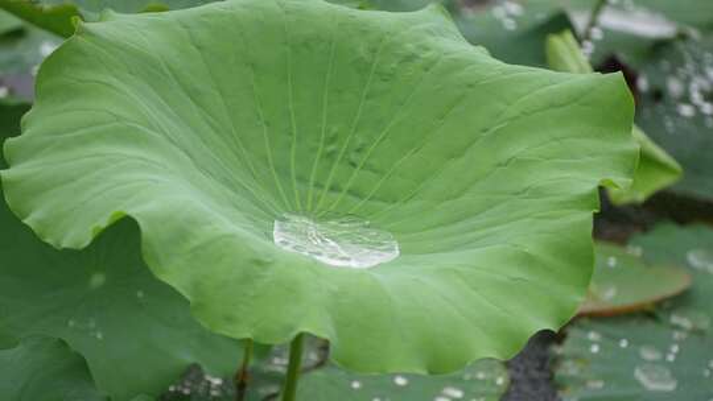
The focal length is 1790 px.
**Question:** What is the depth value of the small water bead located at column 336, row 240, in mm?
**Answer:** roughly 1132 mm

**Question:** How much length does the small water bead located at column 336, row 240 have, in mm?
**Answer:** roughly 80 mm

